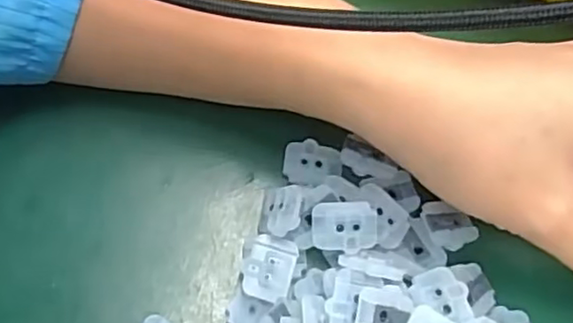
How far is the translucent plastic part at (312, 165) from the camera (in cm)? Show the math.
Opposite edges: (283, 164), (342, 164)
True span ~ 2.2 cm
Span in the image = 342 - 283 = 59 px
Focal length ~ 630 px
Distance from the camera = focal length * true span / span in the image = 630 * 2.2 / 59 = 23.5 cm
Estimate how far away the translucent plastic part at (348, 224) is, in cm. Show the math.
Opposite edges: (311, 226), (377, 226)
True span ~ 2.2 cm
Span in the image = 377 - 311 = 66 px
Distance from the camera = focal length * true span / span in the image = 630 * 2.2 / 66 = 21.0 cm
